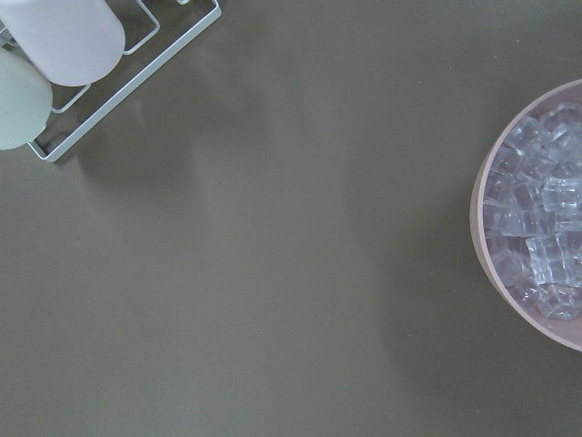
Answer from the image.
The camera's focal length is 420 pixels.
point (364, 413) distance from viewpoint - 15.6 inches
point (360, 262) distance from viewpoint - 15.8 inches
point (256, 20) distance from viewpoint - 16.3 inches
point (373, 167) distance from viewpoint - 15.9 inches
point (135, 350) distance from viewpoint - 16.2 inches
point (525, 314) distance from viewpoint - 11.7 inches
